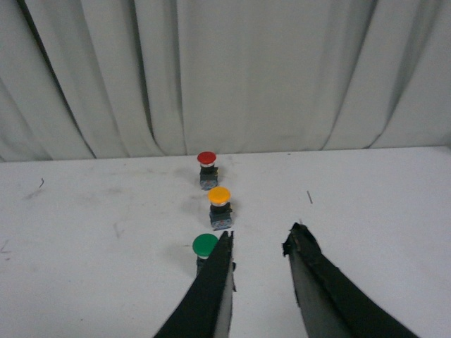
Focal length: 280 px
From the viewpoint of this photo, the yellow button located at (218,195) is 47 centimetres away.
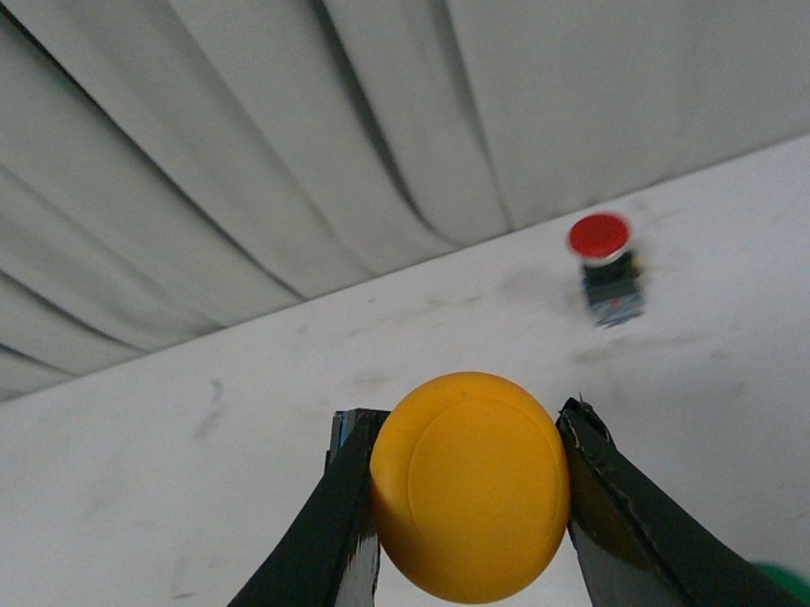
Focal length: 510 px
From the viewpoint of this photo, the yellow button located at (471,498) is 8 centimetres away.
